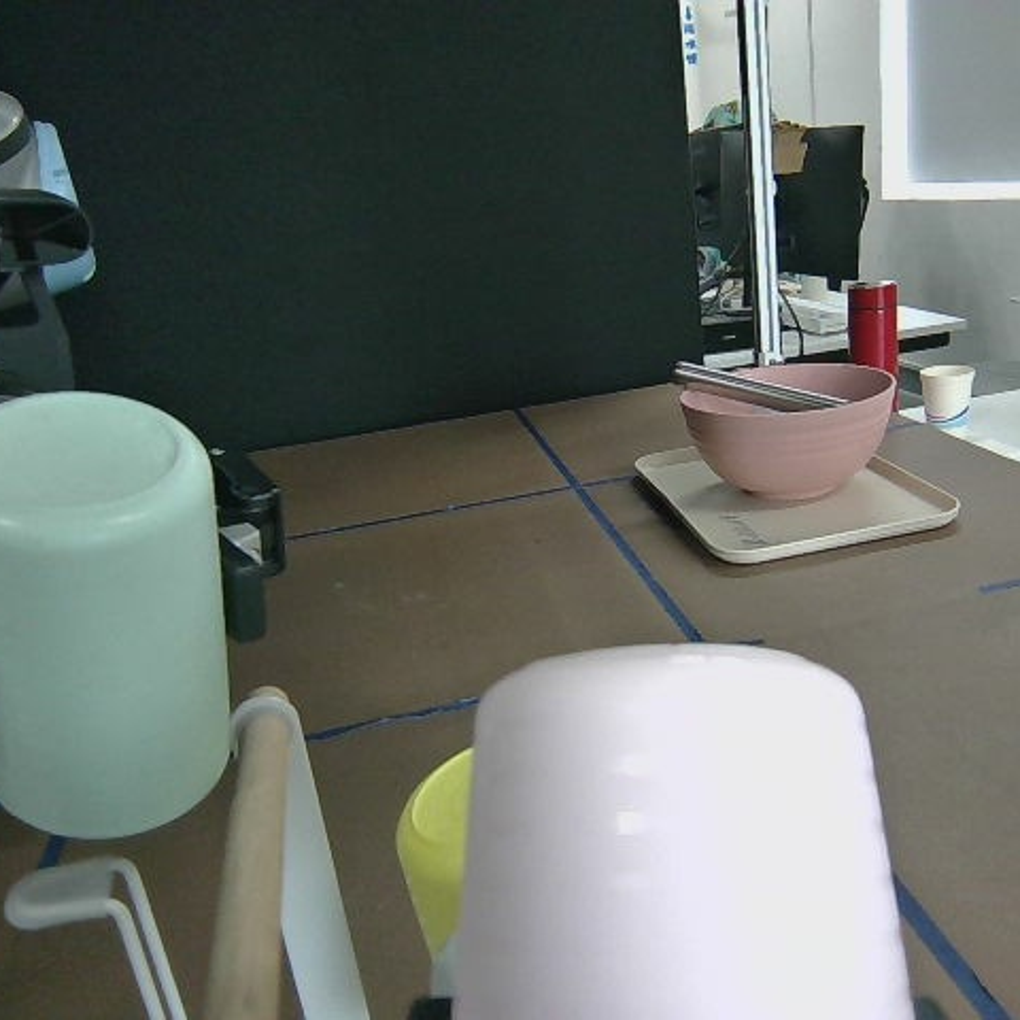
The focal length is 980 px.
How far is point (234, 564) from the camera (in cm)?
29.5
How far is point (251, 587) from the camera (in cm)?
29.8
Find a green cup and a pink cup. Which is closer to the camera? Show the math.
Green cup: pixel (83, 608), depth ≈ 24.3 cm
Pink cup: pixel (681, 829), depth ≈ 11.0 cm
Depths: 11.0 < 24.3
Closer: pink cup
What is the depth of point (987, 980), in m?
0.382
